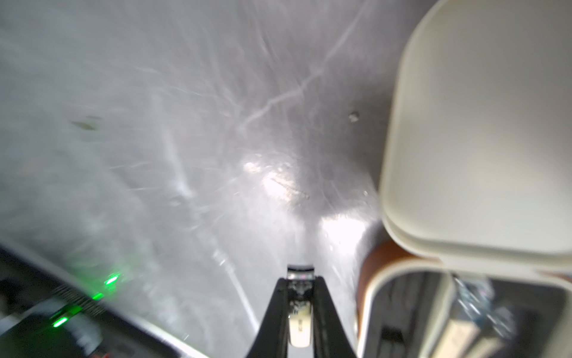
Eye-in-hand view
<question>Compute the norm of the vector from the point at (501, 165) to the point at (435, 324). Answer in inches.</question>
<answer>4 in.</answer>
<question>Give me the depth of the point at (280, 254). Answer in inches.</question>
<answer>5 in.</answer>
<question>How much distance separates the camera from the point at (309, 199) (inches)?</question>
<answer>5 in.</answer>
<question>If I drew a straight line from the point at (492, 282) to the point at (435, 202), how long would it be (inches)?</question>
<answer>2 in.</answer>
